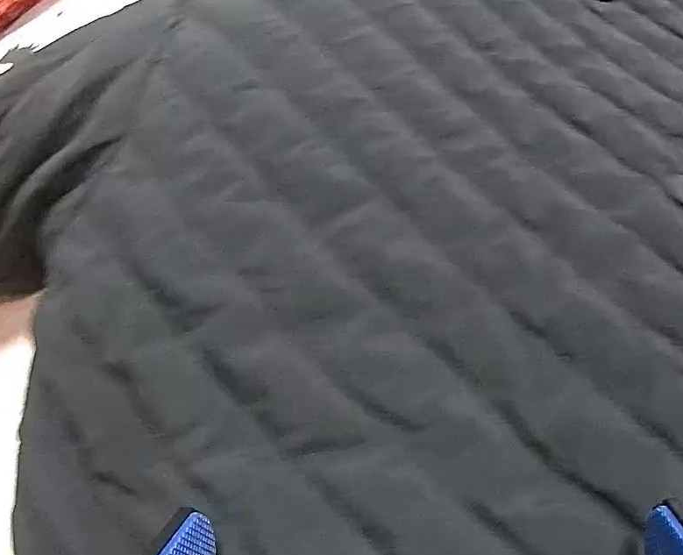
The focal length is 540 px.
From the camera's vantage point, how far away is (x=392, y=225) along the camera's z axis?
0.501 feet

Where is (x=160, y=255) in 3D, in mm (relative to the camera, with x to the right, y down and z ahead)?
(-55, -8, 155)

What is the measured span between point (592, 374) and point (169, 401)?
0.11 metres

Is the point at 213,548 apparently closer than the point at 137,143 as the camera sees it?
Yes

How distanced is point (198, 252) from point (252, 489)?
2.72 inches

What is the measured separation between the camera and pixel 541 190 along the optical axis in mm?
151

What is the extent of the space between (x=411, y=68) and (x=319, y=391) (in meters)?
0.12

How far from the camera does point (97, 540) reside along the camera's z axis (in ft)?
0.40

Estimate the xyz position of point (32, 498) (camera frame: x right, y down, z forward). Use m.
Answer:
(-0.096, 0.061, 0.131)

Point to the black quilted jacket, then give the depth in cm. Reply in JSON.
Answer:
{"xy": [476, 287], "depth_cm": 14.1}

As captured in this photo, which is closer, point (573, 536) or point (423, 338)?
point (573, 536)

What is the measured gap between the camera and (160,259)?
0.15 m

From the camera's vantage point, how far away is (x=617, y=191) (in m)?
0.15

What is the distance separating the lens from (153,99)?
17.7 cm

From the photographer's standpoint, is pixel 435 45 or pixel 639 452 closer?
pixel 639 452

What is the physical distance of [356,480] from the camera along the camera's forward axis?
11.9cm

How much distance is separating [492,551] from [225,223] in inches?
4.54

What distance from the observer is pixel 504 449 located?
117 millimetres
